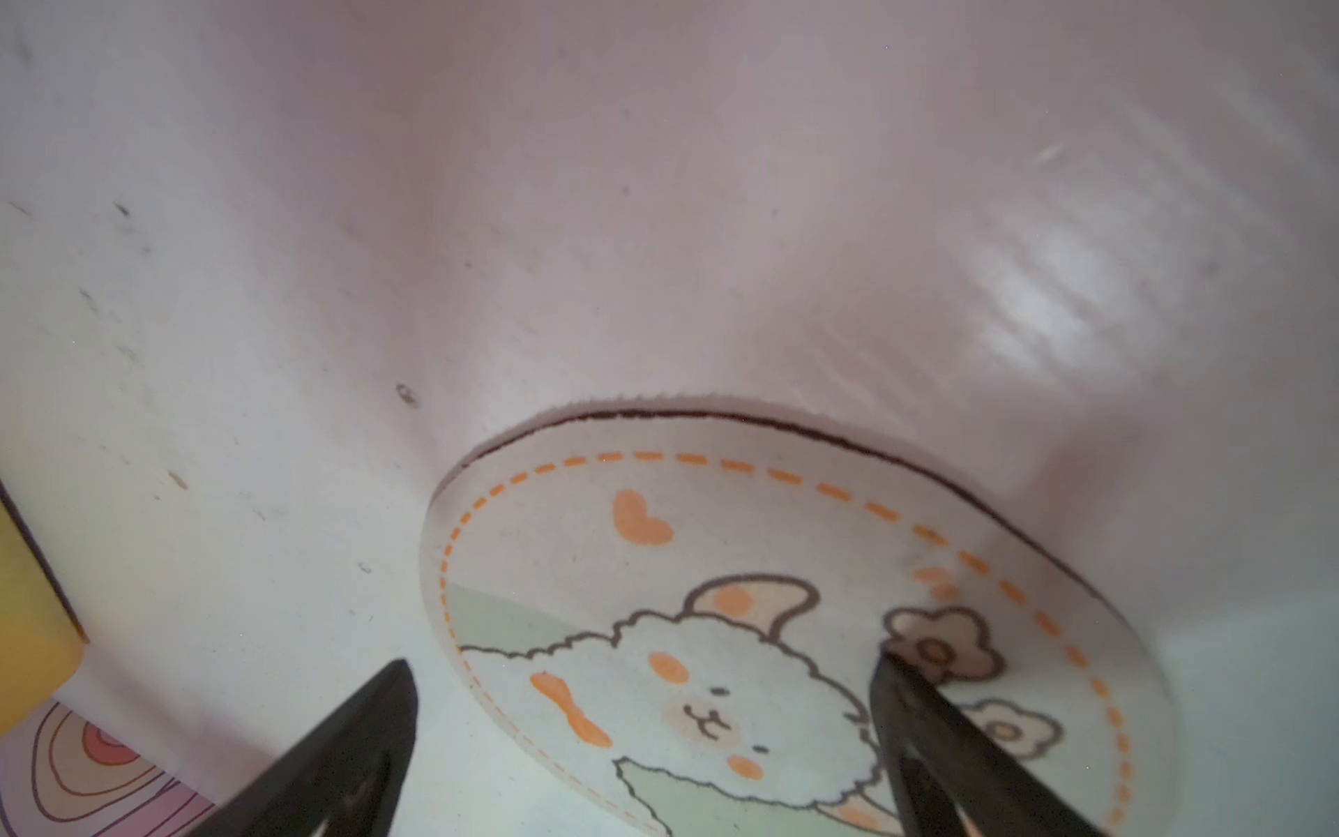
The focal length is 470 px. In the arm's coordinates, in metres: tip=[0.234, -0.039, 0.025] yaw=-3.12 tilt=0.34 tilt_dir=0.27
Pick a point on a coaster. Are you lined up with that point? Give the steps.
Coaster: at (676, 570)
Where the gripper would land: (679, 617)
Gap right in the image ≈ -0.002 m
Gap up in the image ≈ 0.014 m
Image right, in the arm's axes = (cos(yaw), sin(yaw)) = (cos(-3.12), sin(-3.12)) = (-1.000, -0.022)
Image up, in the arm's axes = (-sin(yaw), cos(yaw)) = (0.022, -1.000)
Move = gap right · image right + gap up · image up = -0.002 · (-1.000, -0.022) + 0.014 · (0.022, -1.000) = (0.002, -0.014) m
Target = tip + move = (0.234, -0.039) + (0.002, -0.014) = (0.236, -0.053) m
Length of the move = √(0.002² + (-0.014)²) = 0.014 m
Lined up (within 0.02 m)? 0.014 < 0.02, so yes
